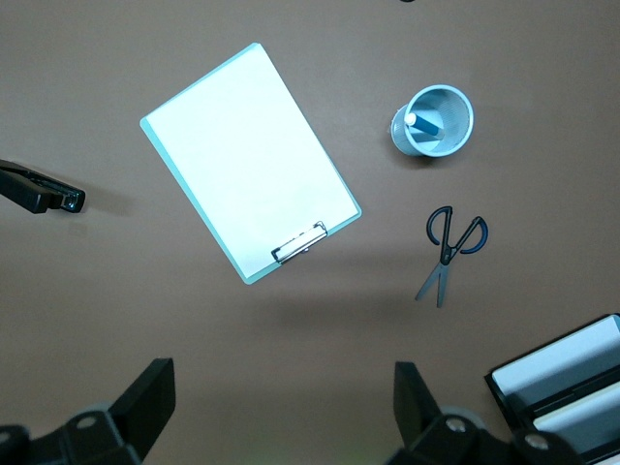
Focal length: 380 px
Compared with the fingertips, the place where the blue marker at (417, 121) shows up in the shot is higher.
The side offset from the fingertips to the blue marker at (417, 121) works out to 15.4 centimeters to the right.
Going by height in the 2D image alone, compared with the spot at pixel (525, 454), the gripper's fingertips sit higher.
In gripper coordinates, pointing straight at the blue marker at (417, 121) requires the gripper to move up.
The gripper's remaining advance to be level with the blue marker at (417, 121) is 35.5 centimeters.
